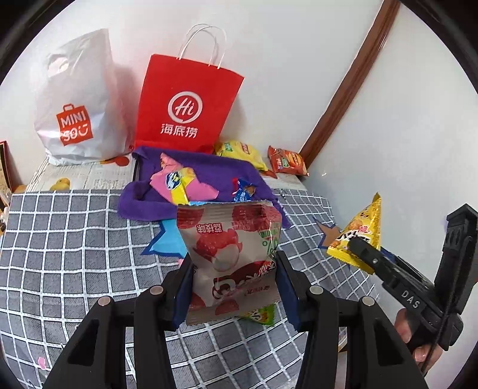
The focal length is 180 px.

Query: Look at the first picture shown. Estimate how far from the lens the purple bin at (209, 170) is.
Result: Roughly 49.2 centimeters
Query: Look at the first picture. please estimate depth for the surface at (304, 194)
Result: Roughly 61.5 centimeters
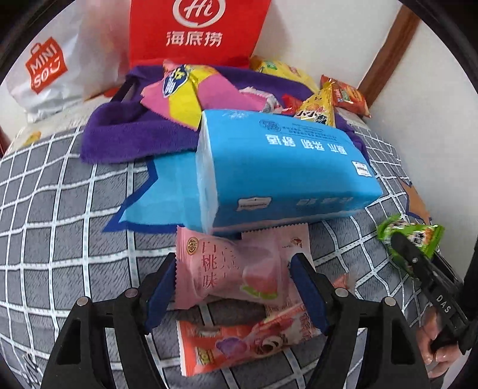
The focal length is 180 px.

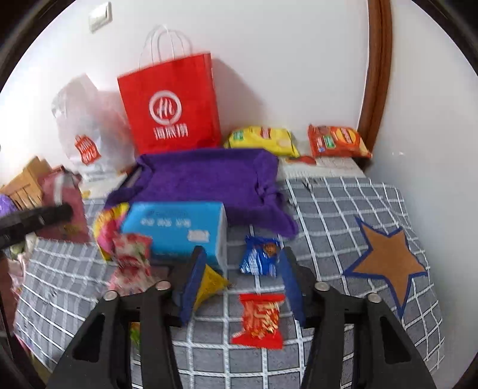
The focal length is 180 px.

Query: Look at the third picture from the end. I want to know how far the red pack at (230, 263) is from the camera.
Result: Roughly 8.7 centimeters
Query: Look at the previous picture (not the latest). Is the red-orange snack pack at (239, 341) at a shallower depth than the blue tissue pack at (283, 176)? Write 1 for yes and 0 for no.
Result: 1
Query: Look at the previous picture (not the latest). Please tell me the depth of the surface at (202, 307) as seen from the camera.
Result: Roughly 10.7 centimeters
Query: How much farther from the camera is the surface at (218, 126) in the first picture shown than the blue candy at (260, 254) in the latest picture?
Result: 20.7 centimeters
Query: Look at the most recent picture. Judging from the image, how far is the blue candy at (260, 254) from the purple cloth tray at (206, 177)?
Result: Roughly 22.9 centimeters
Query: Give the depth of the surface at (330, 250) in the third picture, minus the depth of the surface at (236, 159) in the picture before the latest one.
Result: 15.1 centimeters
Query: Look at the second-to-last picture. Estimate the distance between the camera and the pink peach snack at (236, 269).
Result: Roughly 10.9 centimeters
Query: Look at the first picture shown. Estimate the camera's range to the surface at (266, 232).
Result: Roughly 9.6 centimeters
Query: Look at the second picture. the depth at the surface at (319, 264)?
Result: Roughly 14.0 centimeters
